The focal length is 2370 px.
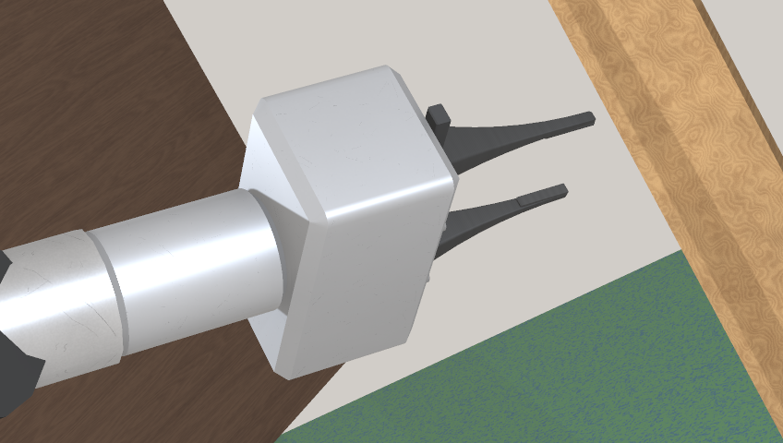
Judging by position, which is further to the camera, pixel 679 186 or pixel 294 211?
pixel 679 186

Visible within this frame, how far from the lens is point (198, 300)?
83.9cm

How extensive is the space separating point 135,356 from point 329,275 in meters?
4.30

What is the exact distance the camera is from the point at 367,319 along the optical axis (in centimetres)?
88.7

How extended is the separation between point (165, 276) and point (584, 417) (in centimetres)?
357.8

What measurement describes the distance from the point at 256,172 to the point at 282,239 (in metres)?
0.03

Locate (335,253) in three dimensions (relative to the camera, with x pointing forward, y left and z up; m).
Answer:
(0.835, 0.020, -0.011)

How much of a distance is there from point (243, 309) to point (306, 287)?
0.02m

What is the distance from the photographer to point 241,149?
575.9 centimetres

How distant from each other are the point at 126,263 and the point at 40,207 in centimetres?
424.5

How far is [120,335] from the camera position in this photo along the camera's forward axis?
0.83 m

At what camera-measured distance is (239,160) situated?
225.80 inches

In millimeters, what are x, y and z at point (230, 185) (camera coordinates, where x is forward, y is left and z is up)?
(5662, 384, 87)

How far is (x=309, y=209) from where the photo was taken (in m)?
0.82

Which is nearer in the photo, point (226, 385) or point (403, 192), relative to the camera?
point (403, 192)

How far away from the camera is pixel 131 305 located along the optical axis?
0.83 m

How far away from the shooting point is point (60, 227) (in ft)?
16.59

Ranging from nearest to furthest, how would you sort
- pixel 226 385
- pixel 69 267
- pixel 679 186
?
pixel 69 267 < pixel 679 186 < pixel 226 385

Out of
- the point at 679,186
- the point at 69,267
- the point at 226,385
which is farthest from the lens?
the point at 226,385

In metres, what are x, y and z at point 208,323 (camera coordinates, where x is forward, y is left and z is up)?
(0.849, 0.066, -0.037)

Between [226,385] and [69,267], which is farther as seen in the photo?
[226,385]

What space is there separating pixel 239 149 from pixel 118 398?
949 mm

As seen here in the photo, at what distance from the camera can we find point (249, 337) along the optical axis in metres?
5.50
